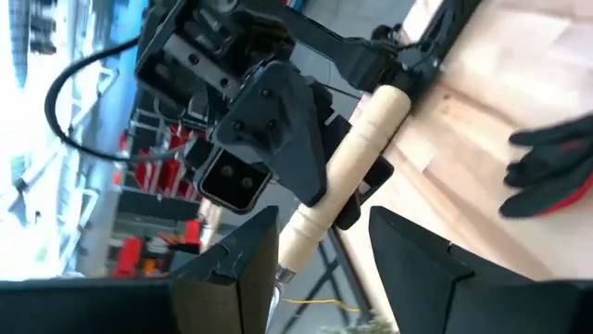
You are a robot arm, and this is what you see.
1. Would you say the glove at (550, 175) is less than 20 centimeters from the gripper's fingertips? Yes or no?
no
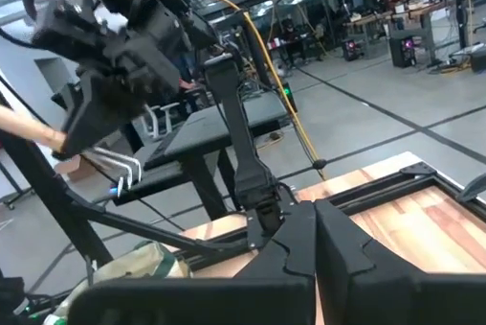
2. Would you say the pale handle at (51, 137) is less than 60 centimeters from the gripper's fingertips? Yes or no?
yes
